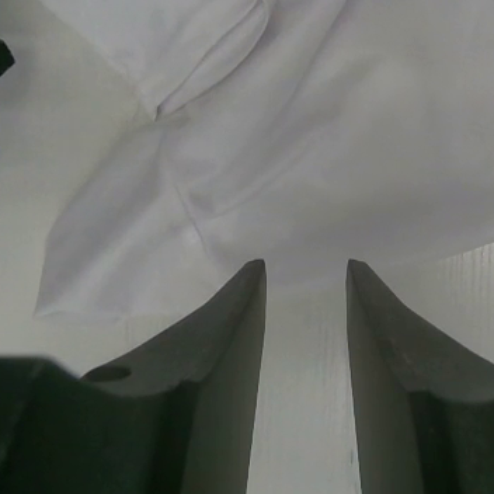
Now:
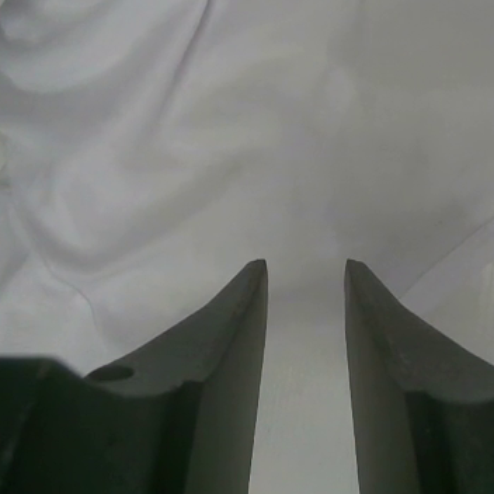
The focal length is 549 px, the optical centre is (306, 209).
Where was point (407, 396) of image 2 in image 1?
on the gripper
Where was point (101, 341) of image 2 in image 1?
hidden
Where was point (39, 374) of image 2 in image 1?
on the gripper
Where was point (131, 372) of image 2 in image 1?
on the gripper
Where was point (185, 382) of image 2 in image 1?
on the gripper
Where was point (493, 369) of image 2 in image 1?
on the gripper
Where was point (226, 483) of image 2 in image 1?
on the gripper
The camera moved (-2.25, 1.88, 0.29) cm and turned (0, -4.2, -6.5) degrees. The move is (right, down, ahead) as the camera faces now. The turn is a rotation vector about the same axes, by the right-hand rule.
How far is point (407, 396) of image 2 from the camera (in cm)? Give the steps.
Same point in image 1: it moves with the camera, so can't triangulate
Estimated depth ≈ 6.1 cm
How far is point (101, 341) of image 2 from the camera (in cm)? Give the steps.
Same point in image 1: hidden, so can't triangulate
Estimated depth ≈ 30.6 cm
